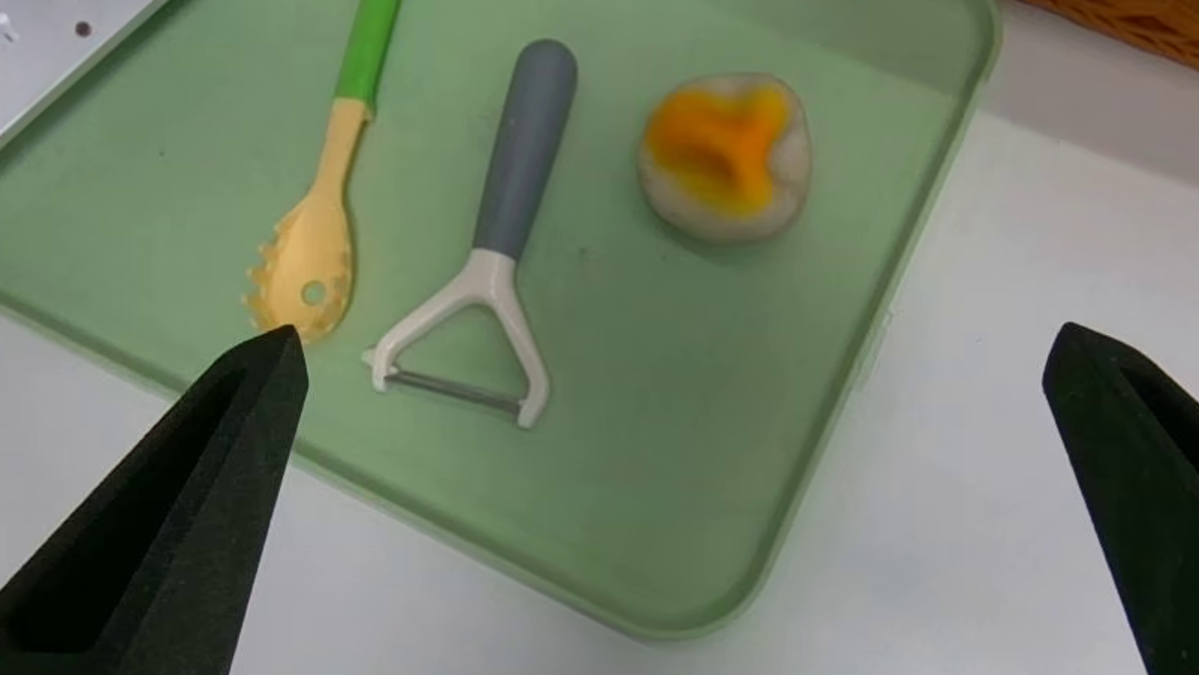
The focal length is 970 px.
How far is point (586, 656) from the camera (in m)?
0.330
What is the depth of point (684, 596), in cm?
32.8
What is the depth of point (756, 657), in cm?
32.2
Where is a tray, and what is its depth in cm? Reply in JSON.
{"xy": [623, 506], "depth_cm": 33.8}
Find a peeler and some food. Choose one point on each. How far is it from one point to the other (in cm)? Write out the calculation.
Peeler: pixel (544, 68), depth ≈ 35.8 cm
Food: pixel (723, 142), depth ≈ 31.6 cm
Offset in the image plane ≈ 7.2 cm
Depth offset = 35.8 - 31.6 = 4.2 cm
Straight-line distance = √(offset in the image plane² + depth offset²) = √(7.2² + 4.2²) = 8.3 cm
